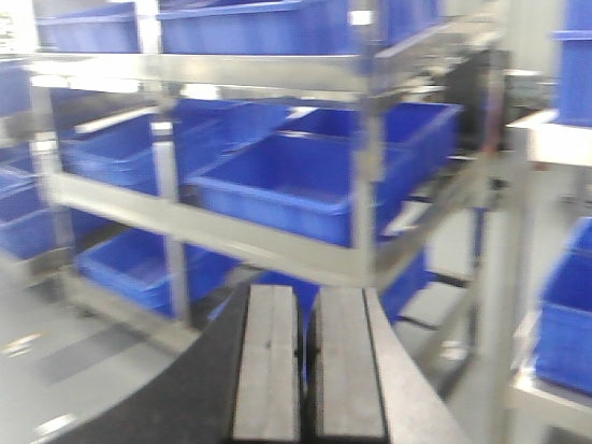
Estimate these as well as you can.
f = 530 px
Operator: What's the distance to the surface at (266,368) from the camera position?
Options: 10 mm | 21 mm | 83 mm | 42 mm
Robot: 83 mm
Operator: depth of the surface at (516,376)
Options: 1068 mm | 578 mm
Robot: 1068 mm
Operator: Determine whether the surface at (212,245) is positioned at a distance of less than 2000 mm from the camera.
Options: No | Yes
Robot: Yes
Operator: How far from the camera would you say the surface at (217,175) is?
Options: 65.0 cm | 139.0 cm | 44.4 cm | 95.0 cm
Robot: 139.0 cm
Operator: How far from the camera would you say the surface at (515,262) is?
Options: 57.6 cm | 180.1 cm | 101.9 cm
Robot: 101.9 cm
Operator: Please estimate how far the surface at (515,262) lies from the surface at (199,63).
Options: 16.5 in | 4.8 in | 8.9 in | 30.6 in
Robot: 30.6 in
